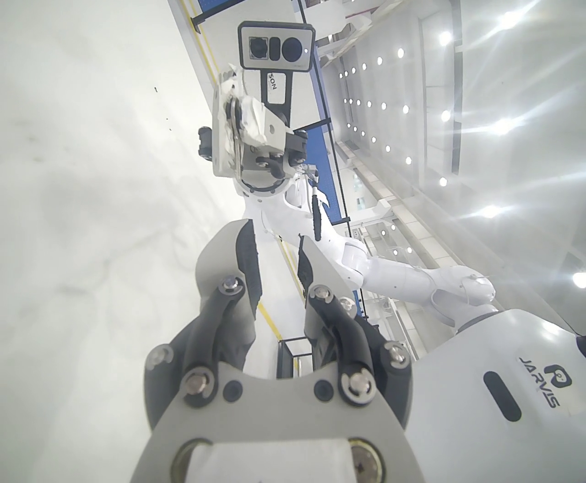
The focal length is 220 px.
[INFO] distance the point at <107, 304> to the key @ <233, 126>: 20 centimeters.
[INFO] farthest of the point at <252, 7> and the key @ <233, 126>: The point at <252, 7>.
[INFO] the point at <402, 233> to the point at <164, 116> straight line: 622 centimeters.
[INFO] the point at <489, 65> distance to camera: 289 centimeters.
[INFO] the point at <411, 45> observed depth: 400 centimeters.
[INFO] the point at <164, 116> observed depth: 35 centimeters.
